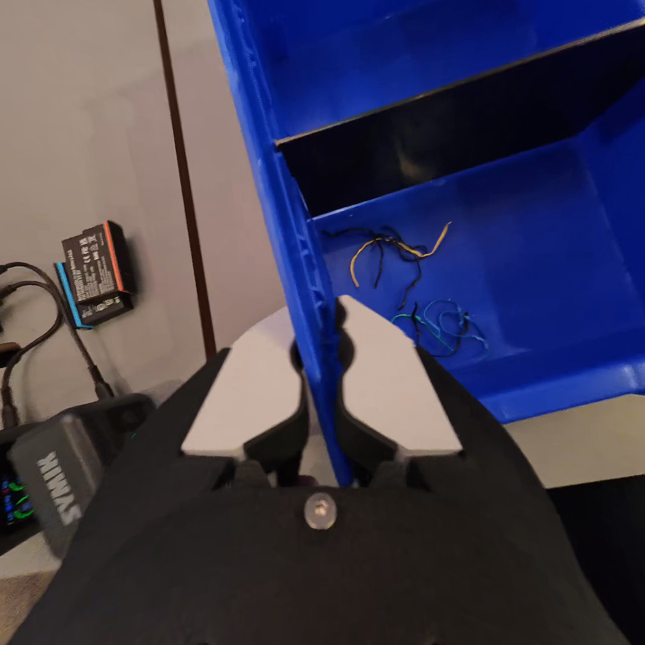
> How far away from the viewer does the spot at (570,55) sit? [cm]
Roughly 11.2 centimeters.
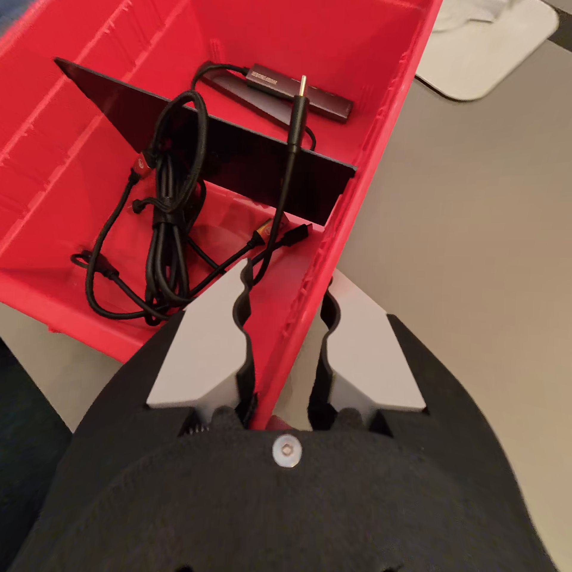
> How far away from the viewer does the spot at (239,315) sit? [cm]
Roughly 9.8 centimeters.
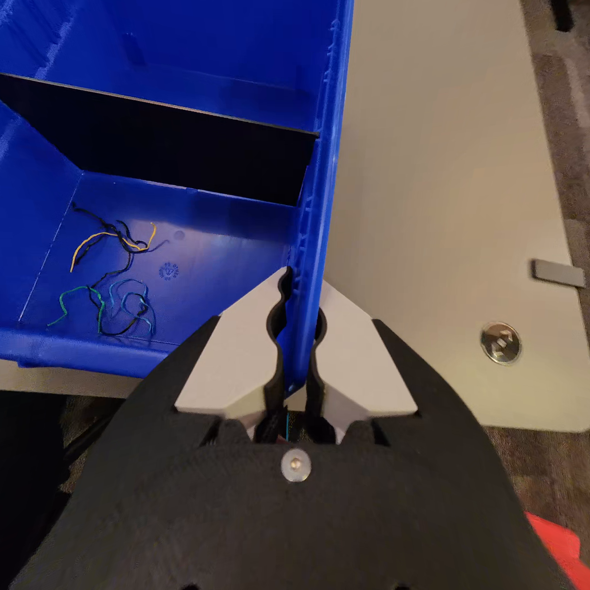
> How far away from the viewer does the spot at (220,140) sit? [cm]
Roughly 15.8 centimeters.
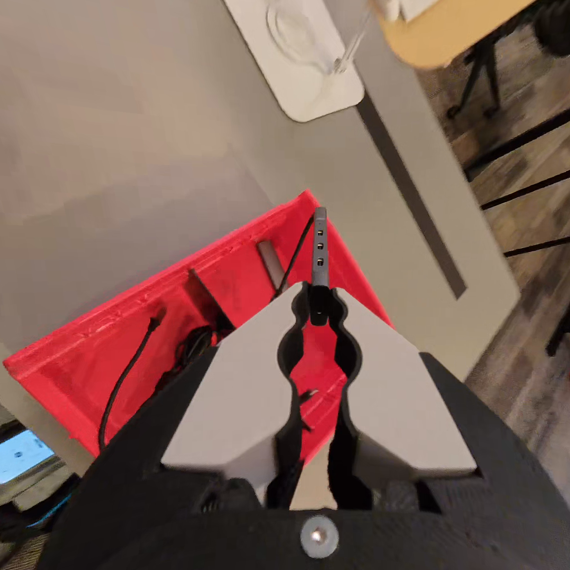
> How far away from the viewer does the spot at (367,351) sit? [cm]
Roughly 9.0 centimeters.
